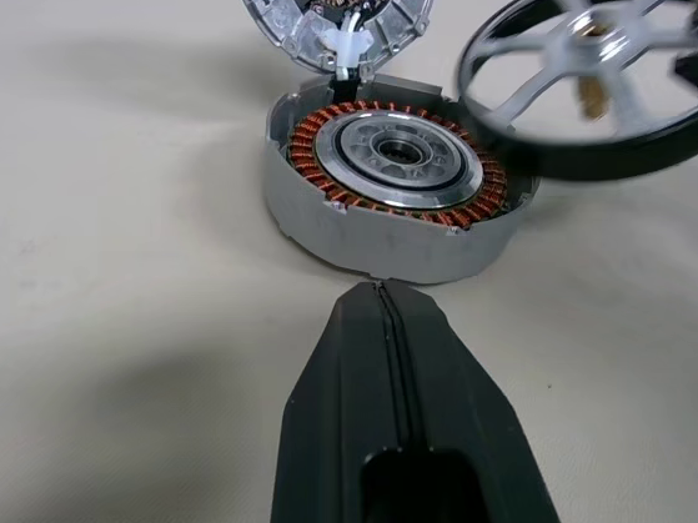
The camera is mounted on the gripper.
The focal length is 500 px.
### What depth does the camera see the surface at column 312, row 186 at?
142 millimeters

### Along the viewing direction, how far away is the surface at column 463, row 92?
167 millimeters

### From the camera, how far is the surface at column 155, row 206?
166 millimeters

### what is distance of the surface at column 35, row 365 to the camera
120 millimeters

### Give me the range from the camera to the surface at column 212, row 235.
161 millimeters

### How far off is the surface at column 393, row 24 from whoever took this picture?
203 millimeters

### Please tell me the depth of the surface at column 571, row 477 as seen from the camera.
121 millimeters

### I'd like to know the distance between the surface at column 155, row 206 and the surface at column 312, row 186.
60 millimeters

